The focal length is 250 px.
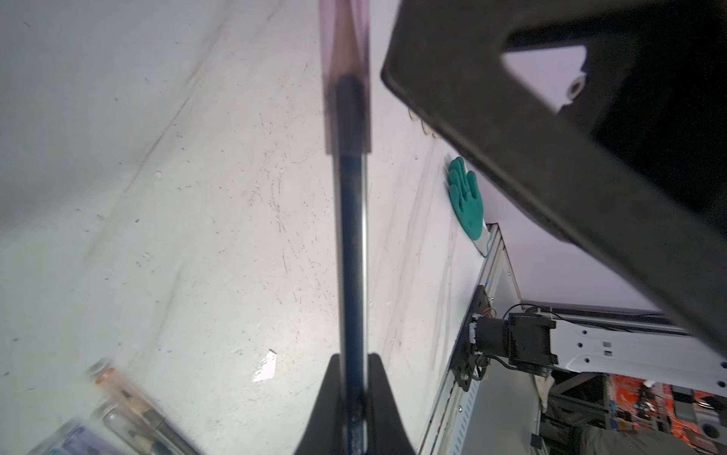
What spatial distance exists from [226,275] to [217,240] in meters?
0.027

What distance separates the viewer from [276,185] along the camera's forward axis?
249mm

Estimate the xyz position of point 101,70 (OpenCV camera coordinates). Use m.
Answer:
(-0.169, -0.095, 0.168)

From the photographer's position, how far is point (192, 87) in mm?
206

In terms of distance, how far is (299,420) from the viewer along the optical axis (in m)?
0.240

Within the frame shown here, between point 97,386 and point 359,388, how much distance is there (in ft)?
0.601

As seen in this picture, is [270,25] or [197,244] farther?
[270,25]

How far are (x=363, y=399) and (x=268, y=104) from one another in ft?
0.836

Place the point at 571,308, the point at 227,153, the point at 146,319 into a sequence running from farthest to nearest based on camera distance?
the point at 571,308 > the point at 227,153 > the point at 146,319

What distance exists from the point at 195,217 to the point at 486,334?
499 millimetres

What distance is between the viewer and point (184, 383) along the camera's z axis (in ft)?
0.598

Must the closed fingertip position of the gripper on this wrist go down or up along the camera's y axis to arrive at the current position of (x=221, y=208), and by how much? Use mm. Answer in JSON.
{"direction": "up", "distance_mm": 63}

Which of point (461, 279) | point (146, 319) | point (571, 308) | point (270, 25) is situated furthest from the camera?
point (571, 308)

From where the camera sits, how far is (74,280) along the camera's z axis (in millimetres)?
150

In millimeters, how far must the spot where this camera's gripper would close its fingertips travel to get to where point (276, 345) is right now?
164

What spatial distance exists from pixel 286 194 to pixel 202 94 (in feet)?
0.335

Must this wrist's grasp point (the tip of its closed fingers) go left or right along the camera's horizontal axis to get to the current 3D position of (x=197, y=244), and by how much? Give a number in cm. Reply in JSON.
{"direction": "left", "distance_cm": 12.3}

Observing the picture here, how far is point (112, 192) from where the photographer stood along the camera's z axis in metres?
0.166

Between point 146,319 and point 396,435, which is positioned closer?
point 396,435

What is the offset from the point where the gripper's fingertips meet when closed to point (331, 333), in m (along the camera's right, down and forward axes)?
(-0.028, 0.060, 0.182)

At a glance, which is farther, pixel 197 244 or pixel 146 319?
pixel 197 244

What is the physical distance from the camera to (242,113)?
233 millimetres

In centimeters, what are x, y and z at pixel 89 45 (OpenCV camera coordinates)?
(-17.4, -10.9, 16.5)

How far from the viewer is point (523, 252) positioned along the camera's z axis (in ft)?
2.418

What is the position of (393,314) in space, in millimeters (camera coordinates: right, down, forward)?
(50, 118, 355)

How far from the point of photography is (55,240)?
0.147m

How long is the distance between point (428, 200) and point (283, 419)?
1.189ft
